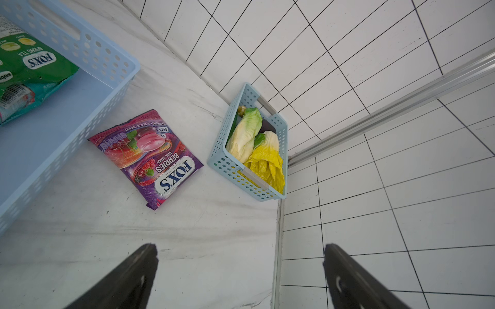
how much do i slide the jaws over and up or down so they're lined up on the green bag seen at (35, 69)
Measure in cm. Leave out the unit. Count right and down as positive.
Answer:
-29.4, -8.0
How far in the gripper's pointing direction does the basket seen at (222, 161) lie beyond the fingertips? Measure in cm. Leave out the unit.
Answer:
28.0
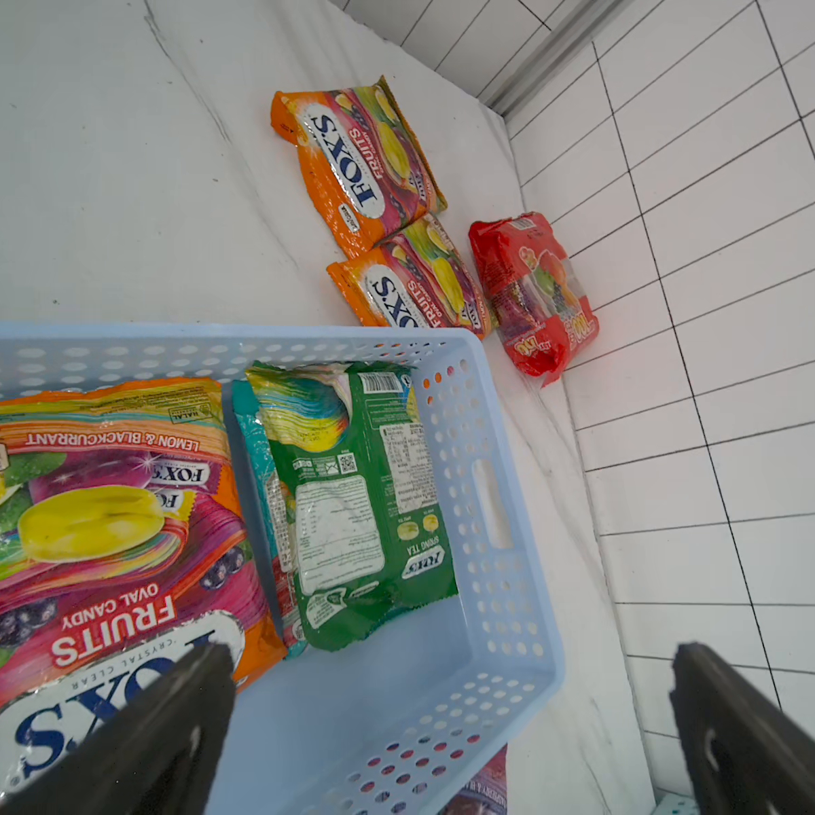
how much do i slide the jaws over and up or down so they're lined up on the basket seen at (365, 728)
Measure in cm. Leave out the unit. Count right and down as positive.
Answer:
-6.0, +22.7
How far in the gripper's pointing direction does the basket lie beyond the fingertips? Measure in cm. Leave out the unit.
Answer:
12.1
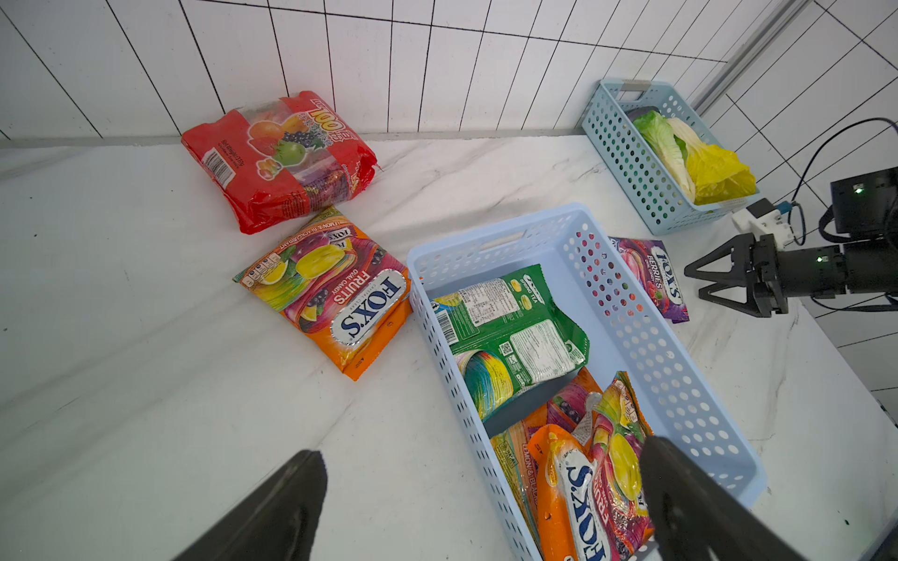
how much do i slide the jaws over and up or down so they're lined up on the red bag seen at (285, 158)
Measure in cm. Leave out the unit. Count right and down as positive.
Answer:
-19.5, -4.4
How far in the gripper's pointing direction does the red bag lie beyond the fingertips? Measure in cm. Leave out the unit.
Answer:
30.6
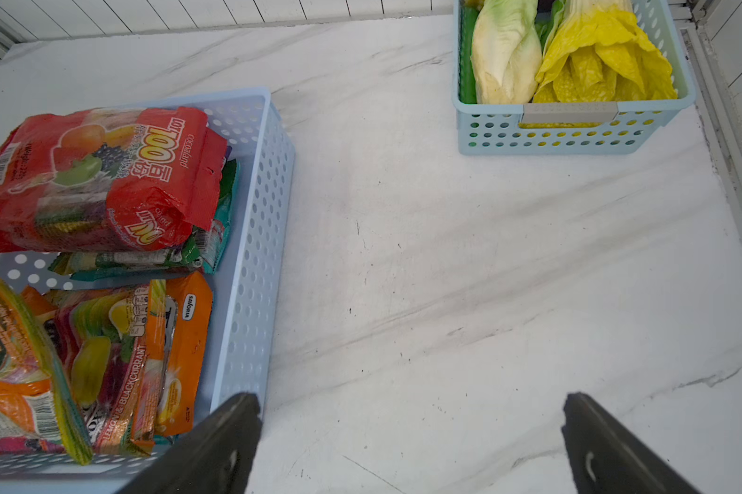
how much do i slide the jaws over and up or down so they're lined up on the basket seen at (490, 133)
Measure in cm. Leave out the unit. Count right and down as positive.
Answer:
+8.1, -2.6
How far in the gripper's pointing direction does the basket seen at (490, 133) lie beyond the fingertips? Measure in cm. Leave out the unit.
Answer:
27.5
